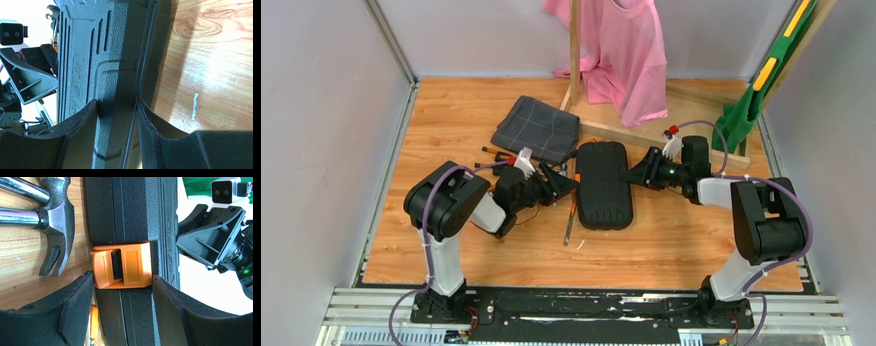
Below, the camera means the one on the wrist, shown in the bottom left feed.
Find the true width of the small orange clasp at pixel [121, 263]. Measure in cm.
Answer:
4.7 cm
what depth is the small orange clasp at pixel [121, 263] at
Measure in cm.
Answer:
14.8 cm
